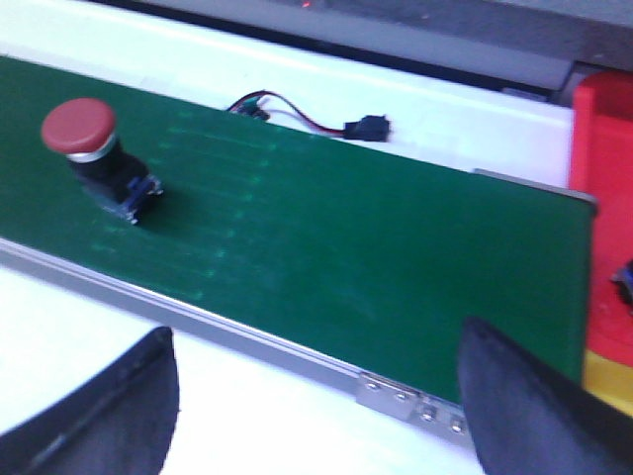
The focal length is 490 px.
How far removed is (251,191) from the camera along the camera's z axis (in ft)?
1.05

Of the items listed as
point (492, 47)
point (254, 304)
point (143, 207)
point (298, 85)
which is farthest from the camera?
point (298, 85)

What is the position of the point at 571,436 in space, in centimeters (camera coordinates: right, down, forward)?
(3.6, 2.9, 6.8)

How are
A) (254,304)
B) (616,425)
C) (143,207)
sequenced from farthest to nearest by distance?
(143,207), (254,304), (616,425)

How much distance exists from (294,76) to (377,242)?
24.1 cm

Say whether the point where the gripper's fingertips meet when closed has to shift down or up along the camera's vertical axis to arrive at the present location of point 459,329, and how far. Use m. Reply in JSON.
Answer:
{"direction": "down", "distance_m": 0.025}

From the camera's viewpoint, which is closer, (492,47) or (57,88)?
(57,88)

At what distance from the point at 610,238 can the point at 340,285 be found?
222 millimetres

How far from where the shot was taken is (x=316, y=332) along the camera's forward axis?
0.27 m

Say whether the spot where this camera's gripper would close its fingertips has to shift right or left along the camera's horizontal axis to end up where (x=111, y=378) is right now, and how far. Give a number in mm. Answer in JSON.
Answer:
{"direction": "left", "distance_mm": 39}

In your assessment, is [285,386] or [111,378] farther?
[285,386]

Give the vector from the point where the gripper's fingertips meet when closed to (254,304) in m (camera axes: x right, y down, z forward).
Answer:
(-0.037, 0.013, 0.165)

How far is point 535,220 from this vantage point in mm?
302

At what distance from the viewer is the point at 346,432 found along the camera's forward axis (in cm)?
31.1

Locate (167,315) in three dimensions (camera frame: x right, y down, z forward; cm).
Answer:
(-10.5, 6.4, 35.4)

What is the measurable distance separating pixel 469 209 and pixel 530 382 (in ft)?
0.77

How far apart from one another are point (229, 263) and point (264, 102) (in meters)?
0.21

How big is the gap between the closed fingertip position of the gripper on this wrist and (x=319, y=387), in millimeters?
222

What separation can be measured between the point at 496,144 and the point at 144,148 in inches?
11.30

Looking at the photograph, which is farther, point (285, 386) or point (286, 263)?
point (285, 386)

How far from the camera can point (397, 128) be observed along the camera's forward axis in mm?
436

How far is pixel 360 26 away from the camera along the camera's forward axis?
0.45 m

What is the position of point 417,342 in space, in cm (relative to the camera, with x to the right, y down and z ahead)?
(5.7, 6.4, 26.7)

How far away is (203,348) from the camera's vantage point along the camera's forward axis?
1.122 feet

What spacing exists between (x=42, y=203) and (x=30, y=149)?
0.05 metres

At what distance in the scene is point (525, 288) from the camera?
280 mm

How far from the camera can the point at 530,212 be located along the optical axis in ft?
1.00
